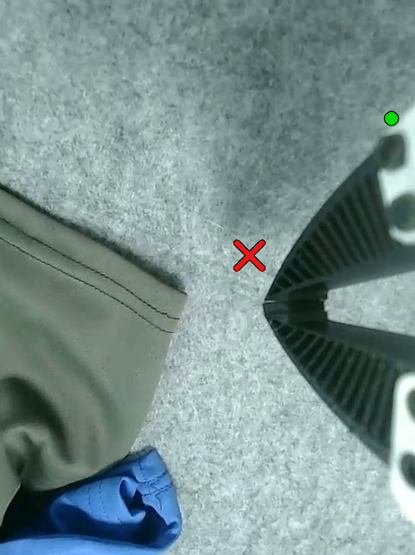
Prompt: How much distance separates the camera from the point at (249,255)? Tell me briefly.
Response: The camera is 177 mm from the point at (249,255).

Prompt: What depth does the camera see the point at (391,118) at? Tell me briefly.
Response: Roughly 160 mm.

